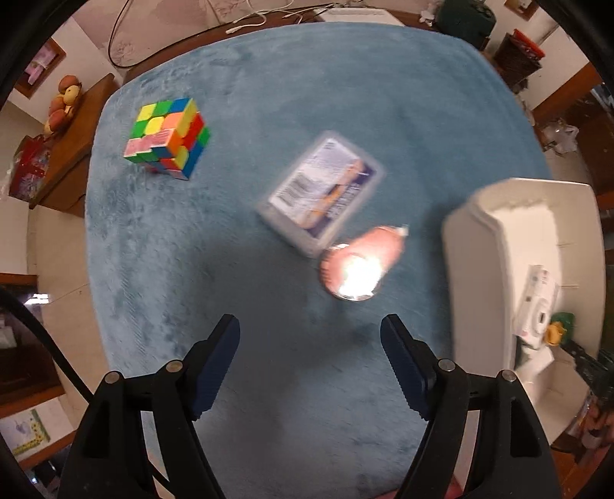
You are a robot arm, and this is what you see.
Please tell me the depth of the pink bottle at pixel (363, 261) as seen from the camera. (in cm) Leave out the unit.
17

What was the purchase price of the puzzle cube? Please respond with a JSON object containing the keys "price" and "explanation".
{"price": null, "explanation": "The purchase price of the puzzle cube cannot be determined from the photo."}

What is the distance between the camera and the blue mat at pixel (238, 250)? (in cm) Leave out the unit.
19

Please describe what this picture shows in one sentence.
A wide-angle view from above a two-fingered black gripper shows a blue-covered table holding a colourful puzzle cube, a clear package with a barcode label and a shiny pink object, with a white bin at the right.

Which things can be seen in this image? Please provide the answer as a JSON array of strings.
["colourful puzzle cube", "clear package with a barcode label", "shiny pink object", "white bin containing several items", "blue table covering", "black gripper fingers"]

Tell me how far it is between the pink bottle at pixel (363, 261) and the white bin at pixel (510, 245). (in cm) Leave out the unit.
11

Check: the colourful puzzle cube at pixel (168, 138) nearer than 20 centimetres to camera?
Yes.

